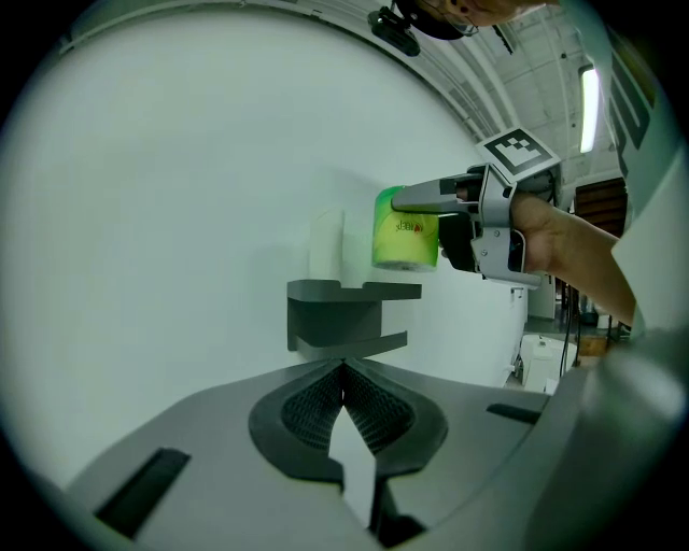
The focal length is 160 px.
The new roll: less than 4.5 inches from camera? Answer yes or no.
No
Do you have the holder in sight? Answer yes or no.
Yes
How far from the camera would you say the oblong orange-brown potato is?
No oblong orange-brown potato in view, so I can't say.
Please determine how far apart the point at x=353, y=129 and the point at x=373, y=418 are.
I'd say 18.3 inches.
